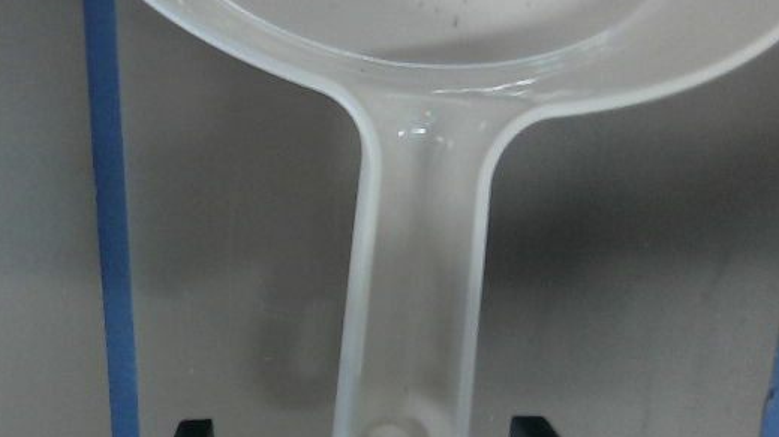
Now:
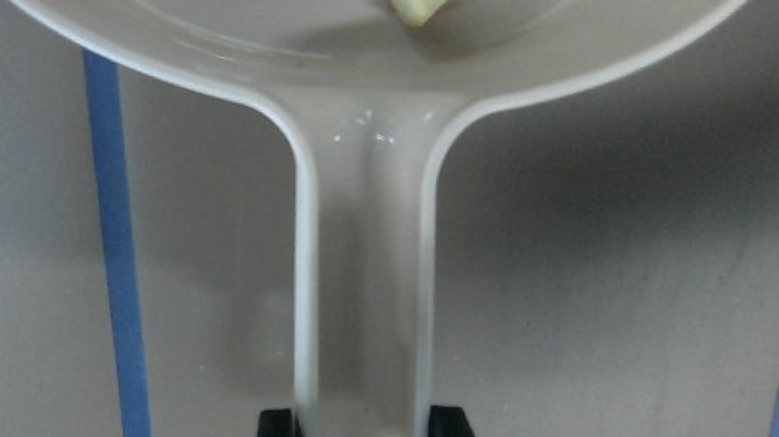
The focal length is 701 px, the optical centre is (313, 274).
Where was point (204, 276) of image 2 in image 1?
[196, 279]
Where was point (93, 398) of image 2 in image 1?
[84, 400]
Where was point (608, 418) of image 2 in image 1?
[594, 433]
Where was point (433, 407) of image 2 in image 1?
on the gripper
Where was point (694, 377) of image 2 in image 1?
[679, 394]
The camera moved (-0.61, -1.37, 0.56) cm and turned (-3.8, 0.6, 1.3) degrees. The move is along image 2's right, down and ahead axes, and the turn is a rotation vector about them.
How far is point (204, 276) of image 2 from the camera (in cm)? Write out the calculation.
Same point in image 1: (196, 279)
Lens distortion: small
Without the rotation = (196, 279) rotated by (3.8, -0.6, -1.3) degrees = (188, 235)
Parallax in y = 235 - 276 = -41 px
Pixels from centre = 235 - 274 = -39 px
Depth = (focal length × move down - pixels from centre × move ahead) / parallax = (701 × (-1.37) - (-39) × 0.56) / (-41) = (-960.37 - (-21.84)) / (-41) = -938.53 / (-41) = 22.9 cm
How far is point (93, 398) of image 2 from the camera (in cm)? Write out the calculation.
Same point in image 1: (84, 400)
Lens distortion: small
Without the rotation = (84, 400) rotated by (3.8, -0.6, -1.3) degrees = (81, 358)
Parallax in y = 358 - 398 = -40 px
Pixels from centre = 358 - 274 = 84 px
Depth = (focal length × move down - pixels from centre × move ahead) / parallax = (701 × (-1.37) - 84 × 0.56) / (-40) = (-960.37 - 47.04) / (-40) = -1007.41 / (-40) = 25.2 cm
